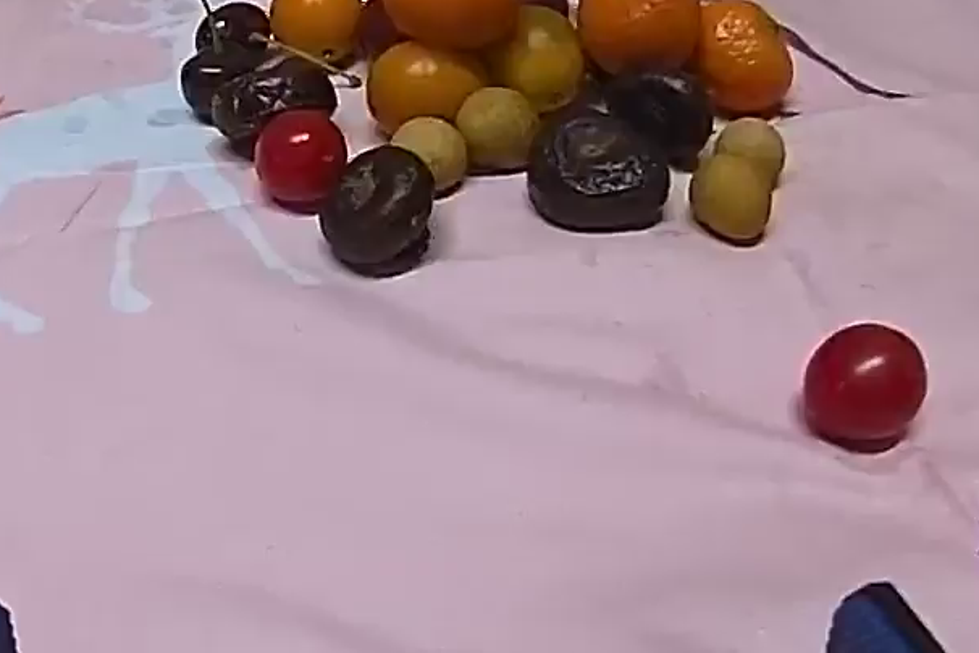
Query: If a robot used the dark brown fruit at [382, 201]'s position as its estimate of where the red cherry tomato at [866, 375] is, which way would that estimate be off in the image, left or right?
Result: left
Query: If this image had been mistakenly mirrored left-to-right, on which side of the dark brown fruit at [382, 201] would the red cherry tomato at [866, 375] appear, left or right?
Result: left
